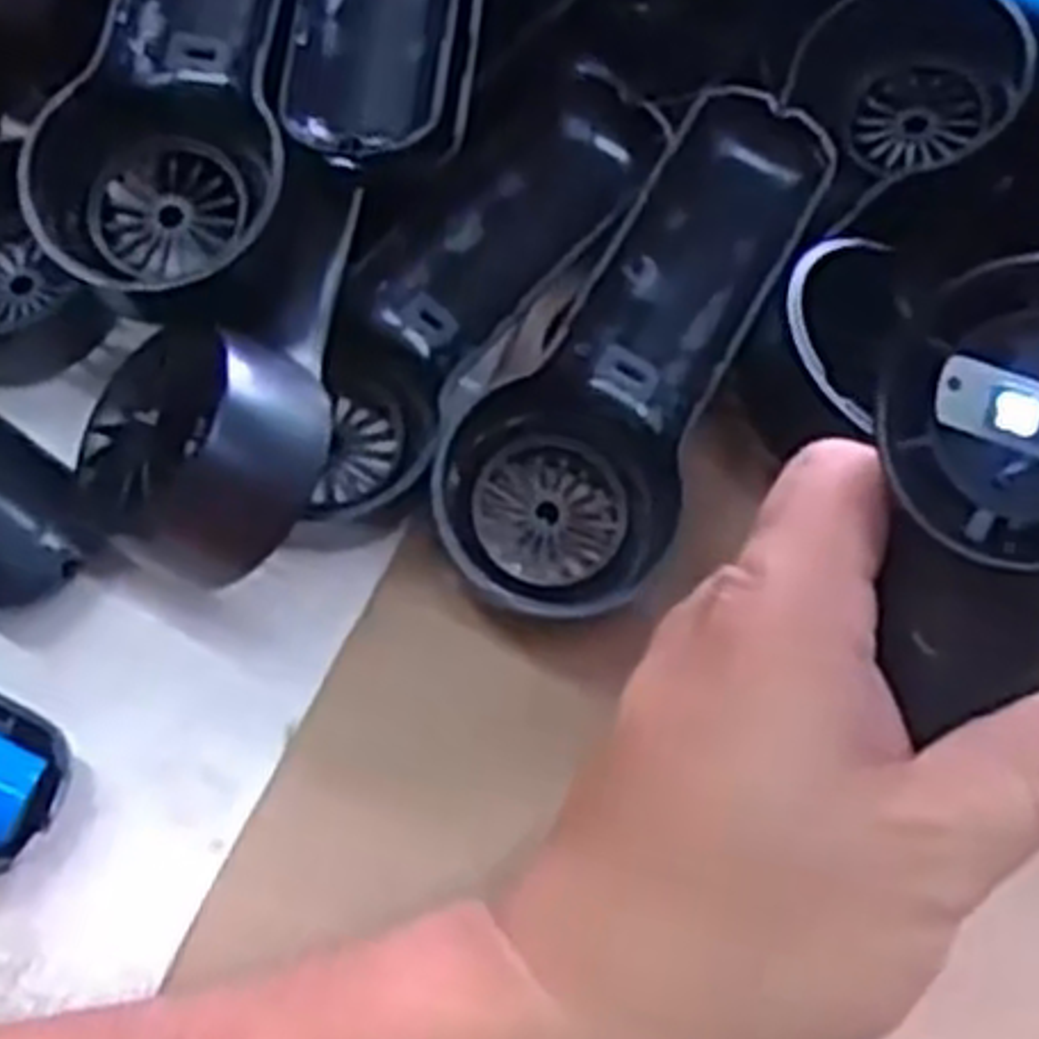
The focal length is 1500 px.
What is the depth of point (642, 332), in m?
0.378
